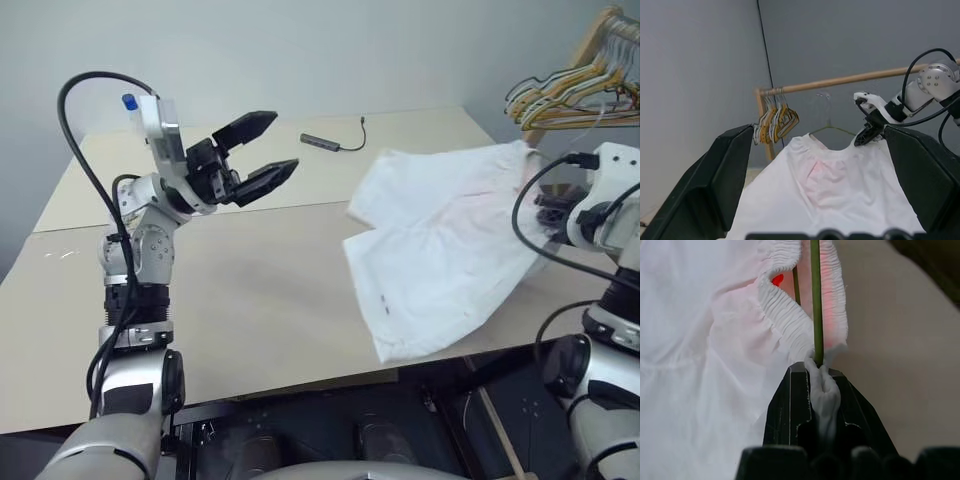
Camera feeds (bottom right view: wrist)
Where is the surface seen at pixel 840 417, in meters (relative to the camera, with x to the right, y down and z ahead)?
(0.013, 0.018, 0.061)

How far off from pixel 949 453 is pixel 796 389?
44 mm

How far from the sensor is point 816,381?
69 mm

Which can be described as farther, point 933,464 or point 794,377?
point 794,377

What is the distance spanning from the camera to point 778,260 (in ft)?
0.41

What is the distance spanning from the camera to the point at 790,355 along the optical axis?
0.368ft

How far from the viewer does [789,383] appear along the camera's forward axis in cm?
7.0

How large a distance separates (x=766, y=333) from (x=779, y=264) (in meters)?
0.04

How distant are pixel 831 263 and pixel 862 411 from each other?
87 millimetres

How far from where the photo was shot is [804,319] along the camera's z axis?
10.8 cm

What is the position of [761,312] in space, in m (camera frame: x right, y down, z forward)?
(-0.023, -0.030, 0.127)

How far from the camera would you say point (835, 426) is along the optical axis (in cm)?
6.2

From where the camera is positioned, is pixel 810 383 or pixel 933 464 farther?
pixel 810 383

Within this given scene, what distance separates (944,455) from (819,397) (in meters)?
0.03

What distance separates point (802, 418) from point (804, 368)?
0.02m

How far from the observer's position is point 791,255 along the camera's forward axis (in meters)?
0.12

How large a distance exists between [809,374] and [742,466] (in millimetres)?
39

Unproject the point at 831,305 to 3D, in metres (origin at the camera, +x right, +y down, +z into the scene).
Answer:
(0.019, -0.030, 0.113)

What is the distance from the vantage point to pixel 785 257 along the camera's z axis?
120mm

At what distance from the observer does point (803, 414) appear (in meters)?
0.06
